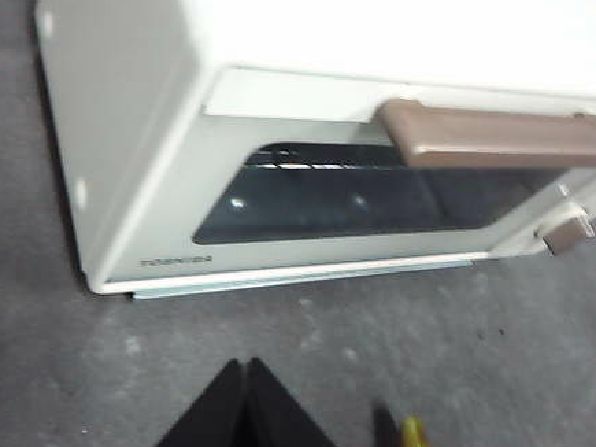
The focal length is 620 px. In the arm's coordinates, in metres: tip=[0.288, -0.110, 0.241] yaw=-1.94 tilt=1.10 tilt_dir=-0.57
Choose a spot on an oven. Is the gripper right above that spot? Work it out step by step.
Oven: pixel (344, 48)
Going straight down, the gripper lands: below the picture
Gap right in the picture ≈ 0.037 m
Gap up in the picture ≈ 0.134 m
Picture right, in the arm's axes = (cos(yaw), sin(yaw)) = (cos(-1.94), sin(-1.94)) = (-0.361, -0.933)
Picture up, in the arm's axes = (-sin(yaw), cos(yaw)) = (0.933, -0.361)
Move = gap right × picture right + gap up × picture up = 0.037 × (-0.361, -0.933) + 0.134 × (0.933, -0.361) = (0.112, -0.083) m
New position = tip + move = (0.288, -0.110) + (0.112, -0.083) = (0.400, -0.193) m
Length of the move = √(0.112² + (-0.083)²) = 0.139 m
Lined up (within 0.02 m)? 0.139 ≥ 0.02, so no
